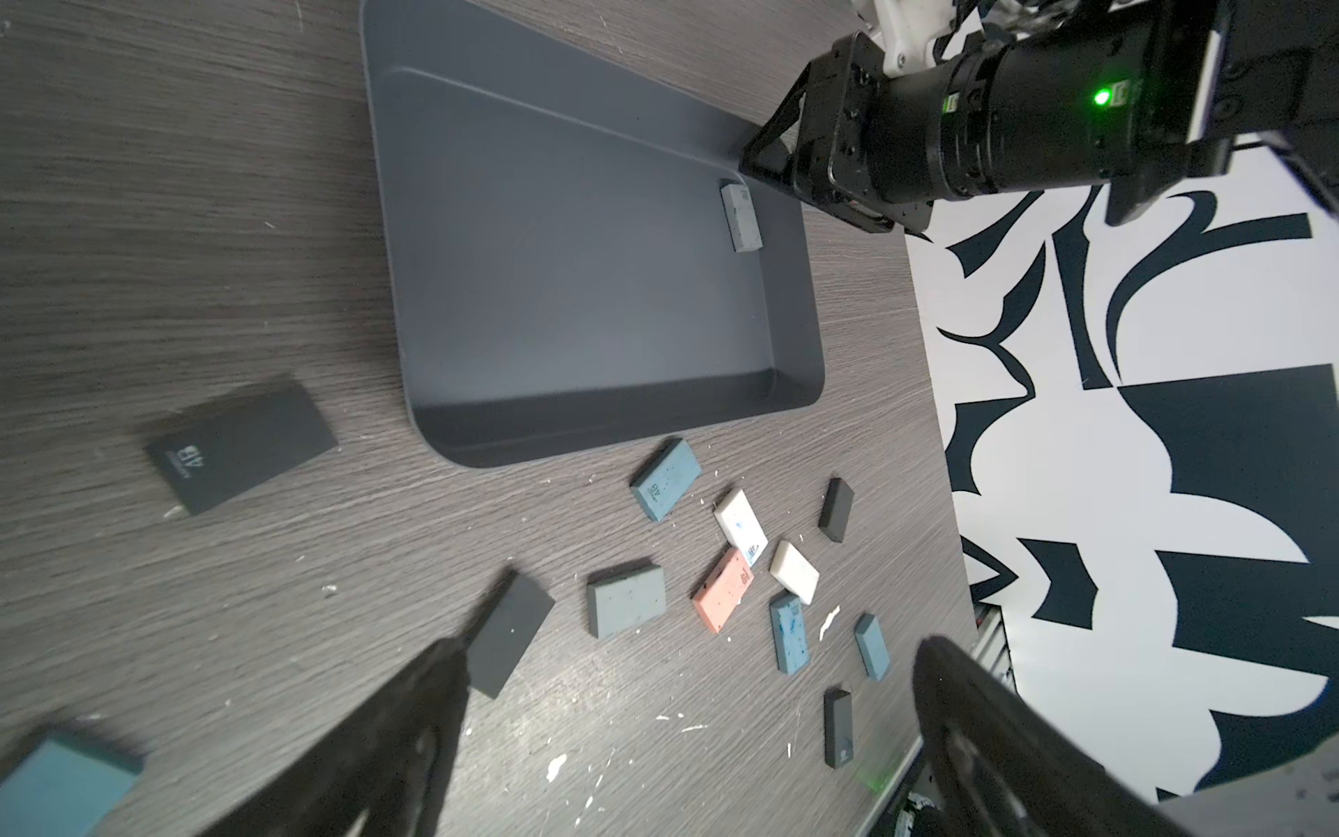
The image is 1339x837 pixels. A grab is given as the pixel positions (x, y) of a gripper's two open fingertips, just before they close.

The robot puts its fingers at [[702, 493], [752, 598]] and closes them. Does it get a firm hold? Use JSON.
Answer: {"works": true}

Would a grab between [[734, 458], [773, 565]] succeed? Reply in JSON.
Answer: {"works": false, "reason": "slips"}

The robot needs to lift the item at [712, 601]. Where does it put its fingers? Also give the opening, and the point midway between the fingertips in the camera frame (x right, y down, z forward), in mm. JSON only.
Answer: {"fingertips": [[701, 504], [750, 591]], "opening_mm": 75, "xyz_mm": [31, 93, 319]}

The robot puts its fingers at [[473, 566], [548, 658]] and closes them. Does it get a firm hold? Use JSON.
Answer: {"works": true}

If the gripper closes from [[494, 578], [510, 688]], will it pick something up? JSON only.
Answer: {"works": false, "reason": "slips"}

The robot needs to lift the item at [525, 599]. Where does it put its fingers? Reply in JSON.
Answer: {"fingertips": [[462, 601], [538, 655]]}

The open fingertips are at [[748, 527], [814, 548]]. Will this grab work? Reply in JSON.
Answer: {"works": false, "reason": "slips"}

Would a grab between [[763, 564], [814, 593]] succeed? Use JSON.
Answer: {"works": true}

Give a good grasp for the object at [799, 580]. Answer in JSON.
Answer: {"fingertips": [[756, 568], [821, 582]]}

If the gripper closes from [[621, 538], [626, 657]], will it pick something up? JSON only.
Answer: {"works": true}

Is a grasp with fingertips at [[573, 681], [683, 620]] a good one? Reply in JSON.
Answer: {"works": false, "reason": "misses"}

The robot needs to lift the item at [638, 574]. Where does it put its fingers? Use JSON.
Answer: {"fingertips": [[619, 551], [627, 644]]}

